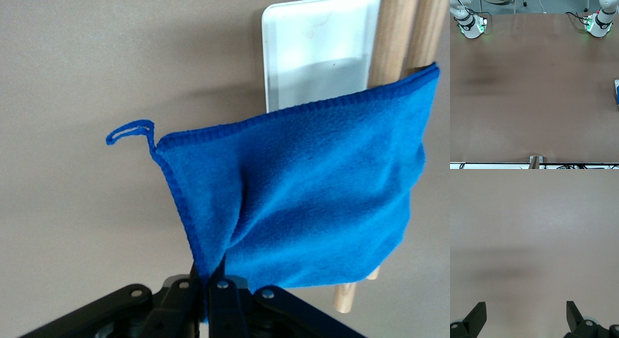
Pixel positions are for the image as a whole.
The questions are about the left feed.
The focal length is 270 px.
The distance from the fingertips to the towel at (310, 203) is 7.3 centimetres.
